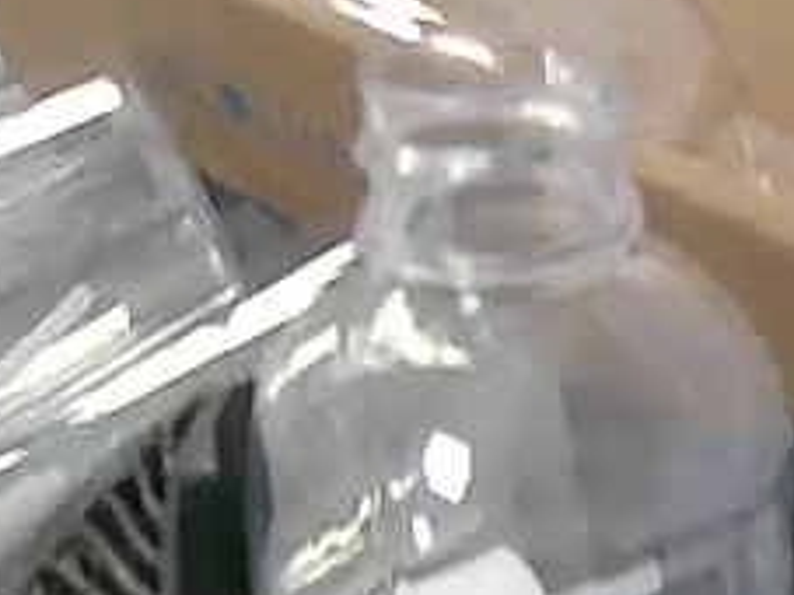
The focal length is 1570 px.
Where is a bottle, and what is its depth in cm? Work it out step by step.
Location: (526, 439)
Opposite edges: (266, 515), (791, 508)
Span in the image = √((791 − 266)² + (515 − 508)²) = 525 px
Actual span ≈ 4.1 cm
Depth = focal length × actual span / span in the image = 1570 × 4.1 / 525 = 12.3 cm
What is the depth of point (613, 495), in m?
0.122
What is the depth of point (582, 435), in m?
0.123
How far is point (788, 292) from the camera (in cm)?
19.4
